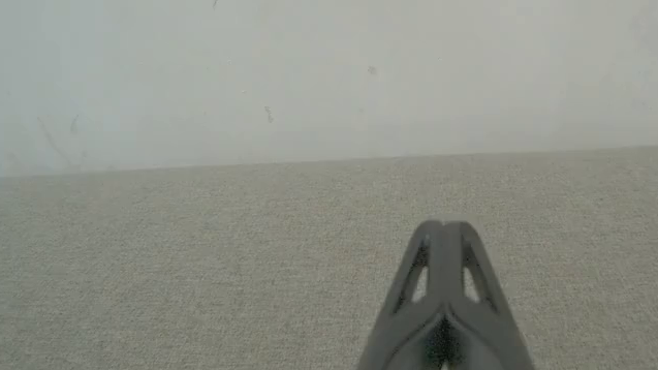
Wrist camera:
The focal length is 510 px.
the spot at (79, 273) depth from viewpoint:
35.6 centimetres
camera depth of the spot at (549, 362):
23.0 centimetres
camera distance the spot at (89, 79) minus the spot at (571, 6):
13.6 centimetres
